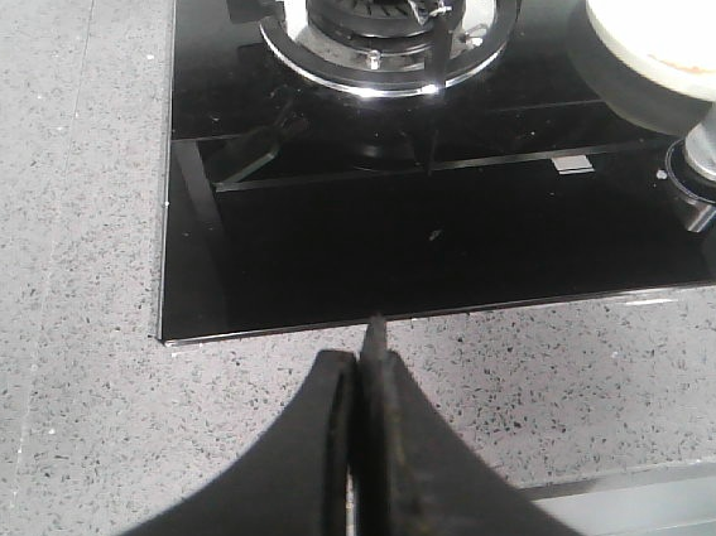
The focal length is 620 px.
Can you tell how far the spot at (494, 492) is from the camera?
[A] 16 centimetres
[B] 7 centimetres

B

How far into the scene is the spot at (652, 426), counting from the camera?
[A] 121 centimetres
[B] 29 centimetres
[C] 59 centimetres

B

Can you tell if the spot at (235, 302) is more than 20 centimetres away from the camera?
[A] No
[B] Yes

B

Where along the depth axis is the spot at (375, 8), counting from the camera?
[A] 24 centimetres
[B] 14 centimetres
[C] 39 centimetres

C

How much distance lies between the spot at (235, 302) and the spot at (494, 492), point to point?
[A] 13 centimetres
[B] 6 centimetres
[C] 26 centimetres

C

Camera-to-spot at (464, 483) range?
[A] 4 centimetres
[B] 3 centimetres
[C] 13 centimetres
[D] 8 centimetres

D

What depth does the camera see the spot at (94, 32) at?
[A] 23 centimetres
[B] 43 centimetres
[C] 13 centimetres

B

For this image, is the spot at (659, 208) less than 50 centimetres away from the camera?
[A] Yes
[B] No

A

